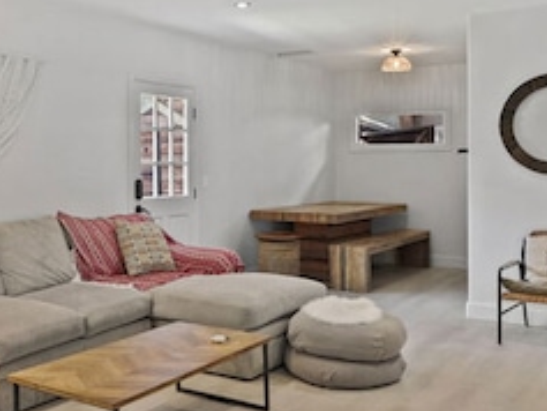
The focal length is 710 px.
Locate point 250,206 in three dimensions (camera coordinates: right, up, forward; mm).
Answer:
(-279, 0, 7592)

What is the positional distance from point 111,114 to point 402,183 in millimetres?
4566

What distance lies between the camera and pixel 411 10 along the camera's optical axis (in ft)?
18.7

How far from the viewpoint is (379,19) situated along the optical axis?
6.03 meters

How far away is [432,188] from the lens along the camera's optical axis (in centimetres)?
898

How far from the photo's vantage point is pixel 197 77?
668 cm

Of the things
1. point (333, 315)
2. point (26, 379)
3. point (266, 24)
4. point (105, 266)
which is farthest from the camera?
point (266, 24)

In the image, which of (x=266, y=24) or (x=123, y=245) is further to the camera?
(x=266, y=24)

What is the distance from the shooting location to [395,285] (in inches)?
300

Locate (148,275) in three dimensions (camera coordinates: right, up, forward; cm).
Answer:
(-92, -51, 509)

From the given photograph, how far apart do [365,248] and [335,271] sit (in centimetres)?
37

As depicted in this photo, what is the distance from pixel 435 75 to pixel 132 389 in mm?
6930

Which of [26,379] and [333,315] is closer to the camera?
[26,379]

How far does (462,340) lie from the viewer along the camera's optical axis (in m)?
5.34

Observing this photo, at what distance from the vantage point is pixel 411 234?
27.8 feet

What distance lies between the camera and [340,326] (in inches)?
163

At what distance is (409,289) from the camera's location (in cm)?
736

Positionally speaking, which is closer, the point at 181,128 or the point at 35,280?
the point at 35,280

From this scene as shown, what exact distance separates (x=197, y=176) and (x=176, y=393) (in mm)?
3096

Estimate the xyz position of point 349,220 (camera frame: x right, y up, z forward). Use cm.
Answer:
(75, -14, 755)

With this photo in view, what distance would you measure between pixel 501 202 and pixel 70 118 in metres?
3.46

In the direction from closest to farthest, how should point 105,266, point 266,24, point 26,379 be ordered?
point 26,379 → point 105,266 → point 266,24

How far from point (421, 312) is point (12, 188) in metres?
3.54
